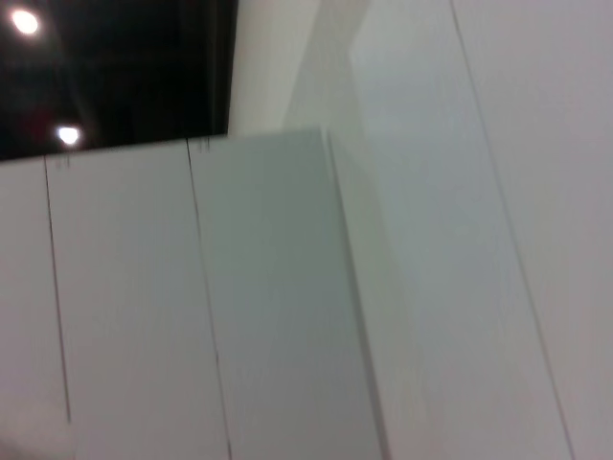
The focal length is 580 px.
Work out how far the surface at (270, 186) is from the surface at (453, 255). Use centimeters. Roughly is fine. approx. 62 cm
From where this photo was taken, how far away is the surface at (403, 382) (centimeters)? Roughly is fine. approx. 108 cm
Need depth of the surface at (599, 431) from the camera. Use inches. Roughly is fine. approx. 22 in
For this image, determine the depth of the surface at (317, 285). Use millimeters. approx. 1298 mm
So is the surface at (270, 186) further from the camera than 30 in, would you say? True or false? true
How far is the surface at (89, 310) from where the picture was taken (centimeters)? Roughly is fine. approx. 124 cm
